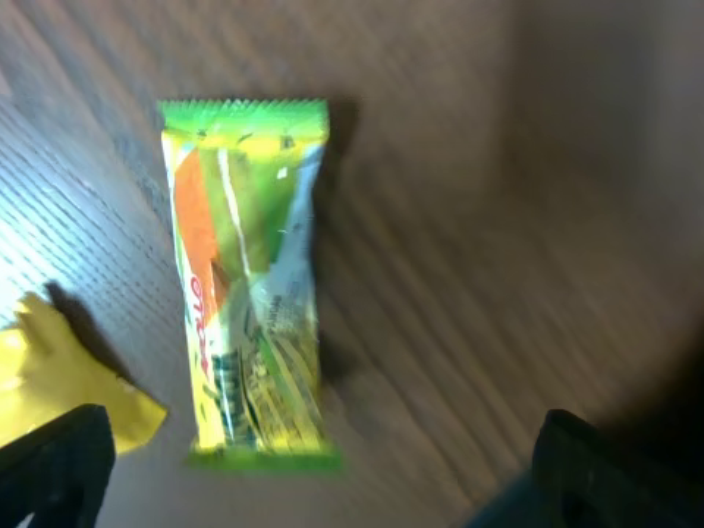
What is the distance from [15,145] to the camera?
14.6cm

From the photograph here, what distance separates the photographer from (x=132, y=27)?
14.8 cm

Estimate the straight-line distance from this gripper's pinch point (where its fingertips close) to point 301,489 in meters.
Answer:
0.113

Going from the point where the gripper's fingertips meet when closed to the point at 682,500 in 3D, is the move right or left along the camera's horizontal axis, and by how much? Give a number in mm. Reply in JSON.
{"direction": "right", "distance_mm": 49}

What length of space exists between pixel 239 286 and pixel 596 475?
0.104 m

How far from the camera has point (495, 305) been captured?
194 millimetres

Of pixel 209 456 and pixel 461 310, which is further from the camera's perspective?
pixel 461 310

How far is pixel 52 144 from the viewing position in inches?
5.85

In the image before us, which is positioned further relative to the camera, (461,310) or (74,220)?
(461,310)

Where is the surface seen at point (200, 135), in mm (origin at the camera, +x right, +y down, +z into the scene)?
(-47, -39, 144)

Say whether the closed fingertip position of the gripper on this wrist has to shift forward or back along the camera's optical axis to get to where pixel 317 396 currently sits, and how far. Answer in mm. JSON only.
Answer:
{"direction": "forward", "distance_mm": 71}

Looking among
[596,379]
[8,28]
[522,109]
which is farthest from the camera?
[596,379]

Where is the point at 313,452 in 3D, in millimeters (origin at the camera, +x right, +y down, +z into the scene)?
(-13, 62, 156)

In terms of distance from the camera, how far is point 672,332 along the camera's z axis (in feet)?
0.707

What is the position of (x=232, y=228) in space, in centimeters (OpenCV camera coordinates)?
(-3.5, -1.1, 13.9)

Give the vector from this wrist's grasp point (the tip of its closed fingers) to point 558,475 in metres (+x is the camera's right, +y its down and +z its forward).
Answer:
(0.045, 0.005, -0.006)

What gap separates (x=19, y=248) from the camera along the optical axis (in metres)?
0.152

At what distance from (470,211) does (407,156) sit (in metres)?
0.033

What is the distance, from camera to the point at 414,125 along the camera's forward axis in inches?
6.82

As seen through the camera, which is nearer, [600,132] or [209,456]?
[209,456]

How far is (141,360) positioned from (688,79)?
235 millimetres

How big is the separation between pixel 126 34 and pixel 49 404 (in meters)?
0.119

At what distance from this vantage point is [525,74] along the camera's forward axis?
0.179 m

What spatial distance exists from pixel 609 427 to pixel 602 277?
2.75 inches

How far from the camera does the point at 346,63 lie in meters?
0.164

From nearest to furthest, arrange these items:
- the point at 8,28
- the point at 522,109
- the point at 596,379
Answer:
the point at 8,28 < the point at 522,109 < the point at 596,379

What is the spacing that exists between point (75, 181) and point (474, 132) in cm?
14.1
